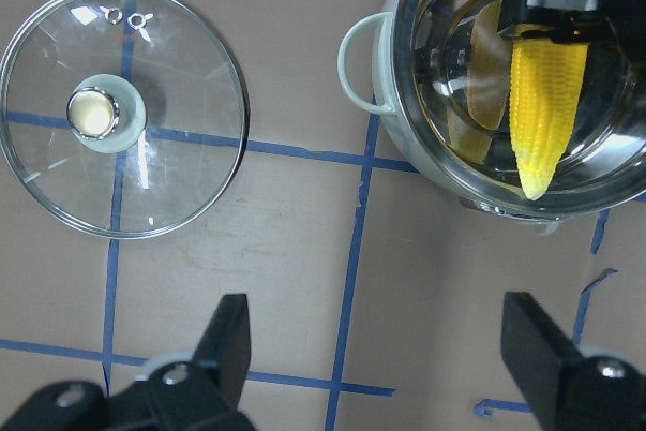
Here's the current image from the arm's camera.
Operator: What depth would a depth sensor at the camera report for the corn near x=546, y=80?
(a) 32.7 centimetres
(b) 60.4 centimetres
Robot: a
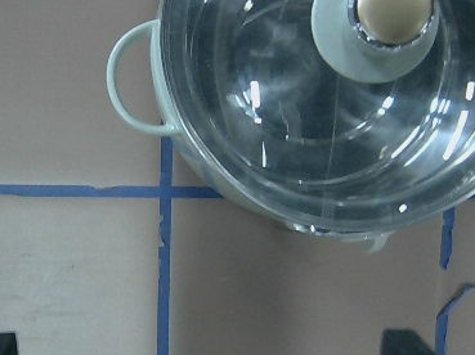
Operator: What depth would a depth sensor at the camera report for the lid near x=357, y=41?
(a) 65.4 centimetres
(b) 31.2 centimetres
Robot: b
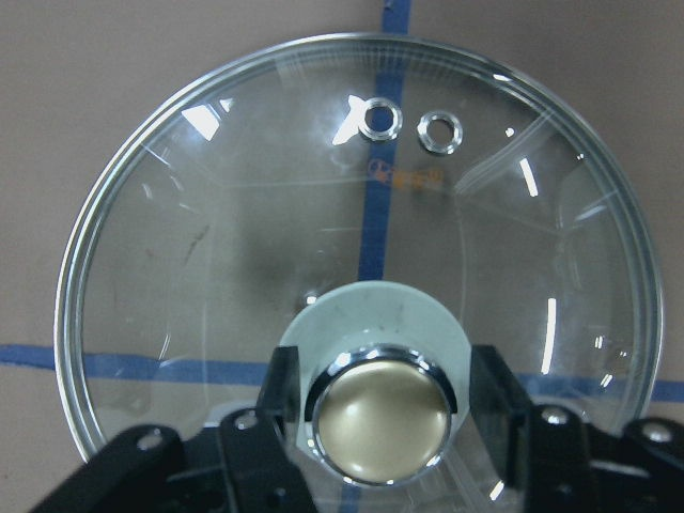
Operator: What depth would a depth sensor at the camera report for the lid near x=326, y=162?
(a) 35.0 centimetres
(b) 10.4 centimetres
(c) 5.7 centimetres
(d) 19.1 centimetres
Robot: d
